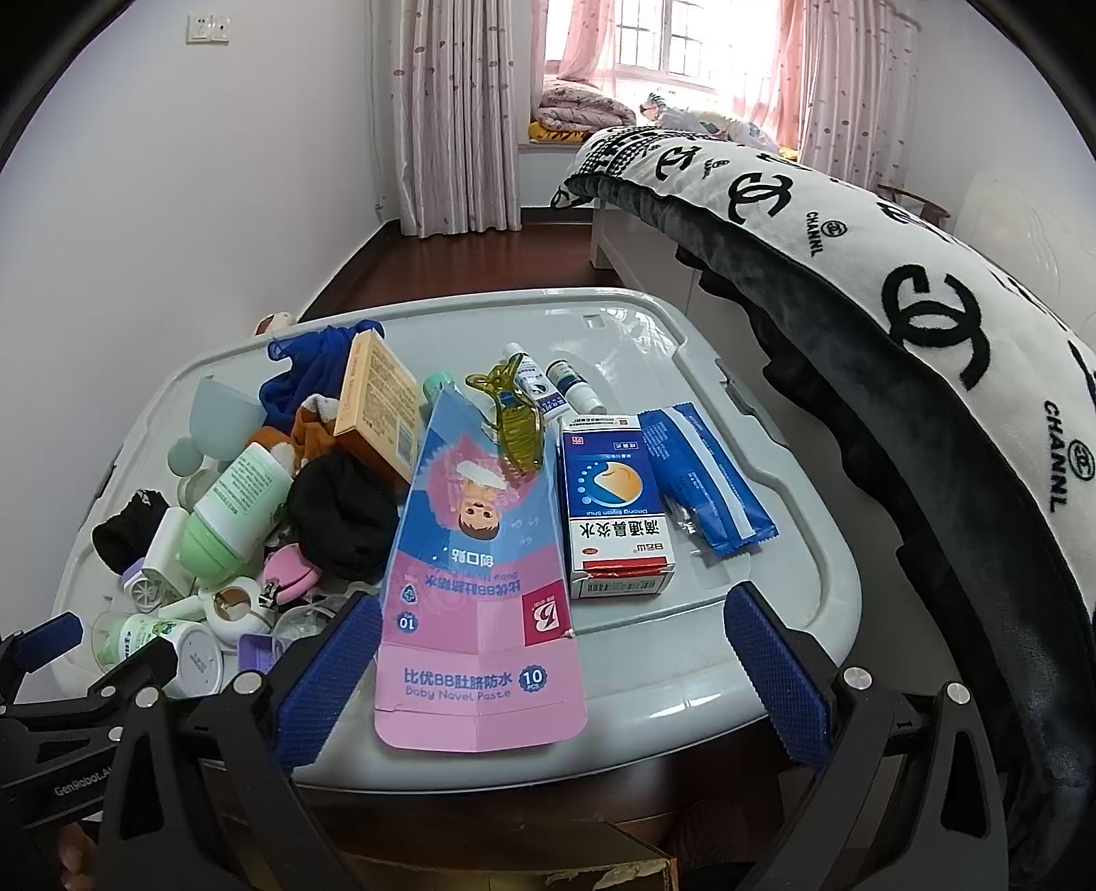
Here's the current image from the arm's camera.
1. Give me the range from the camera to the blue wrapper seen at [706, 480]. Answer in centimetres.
25.2 cm
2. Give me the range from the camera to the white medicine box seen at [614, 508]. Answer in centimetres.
22.2 cm
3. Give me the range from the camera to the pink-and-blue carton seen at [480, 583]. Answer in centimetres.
19.9 cm
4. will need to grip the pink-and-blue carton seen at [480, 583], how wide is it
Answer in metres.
0.080 m
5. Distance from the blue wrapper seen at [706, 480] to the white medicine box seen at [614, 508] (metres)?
0.072 m
